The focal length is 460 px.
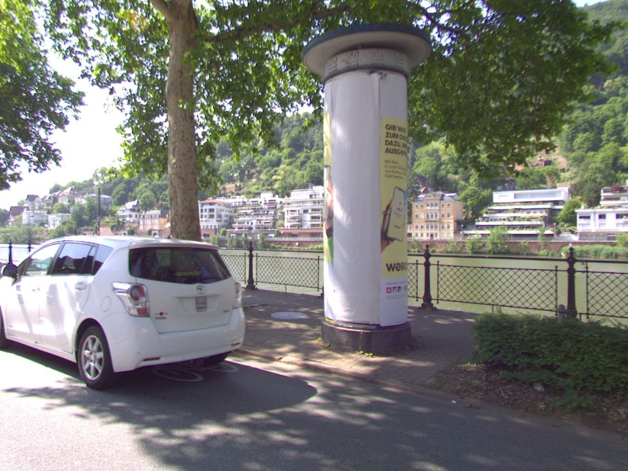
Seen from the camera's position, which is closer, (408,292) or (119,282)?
(119,282)

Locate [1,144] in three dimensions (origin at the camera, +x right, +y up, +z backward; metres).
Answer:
(-23.56, 6.64, -32.33)

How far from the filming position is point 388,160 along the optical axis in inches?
251

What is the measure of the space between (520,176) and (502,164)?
547 millimetres

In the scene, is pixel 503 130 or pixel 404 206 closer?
pixel 404 206

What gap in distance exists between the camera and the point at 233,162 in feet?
49.3

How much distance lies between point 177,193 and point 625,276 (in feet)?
26.1

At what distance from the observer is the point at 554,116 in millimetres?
10571

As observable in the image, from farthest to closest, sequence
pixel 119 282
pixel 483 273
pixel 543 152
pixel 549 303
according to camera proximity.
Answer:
pixel 543 152, pixel 483 273, pixel 549 303, pixel 119 282

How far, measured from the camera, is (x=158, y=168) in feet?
43.4

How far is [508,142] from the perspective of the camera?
1177 centimetres

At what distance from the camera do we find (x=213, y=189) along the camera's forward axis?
13453mm

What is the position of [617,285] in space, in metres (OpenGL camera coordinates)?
(4.81, -0.77, -8.03)

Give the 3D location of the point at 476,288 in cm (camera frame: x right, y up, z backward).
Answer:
(307, -99, -930)

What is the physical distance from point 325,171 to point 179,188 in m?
3.81

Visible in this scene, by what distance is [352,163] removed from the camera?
6.44m

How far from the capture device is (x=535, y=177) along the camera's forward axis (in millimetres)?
11483

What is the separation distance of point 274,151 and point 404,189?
8.30m

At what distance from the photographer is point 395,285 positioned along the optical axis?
6.43m

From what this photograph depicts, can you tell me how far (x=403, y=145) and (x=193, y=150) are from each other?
4.73 metres

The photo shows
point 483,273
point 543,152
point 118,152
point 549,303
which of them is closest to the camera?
point 549,303

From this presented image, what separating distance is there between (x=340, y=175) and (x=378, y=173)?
55 cm

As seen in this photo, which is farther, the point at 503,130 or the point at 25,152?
the point at 25,152
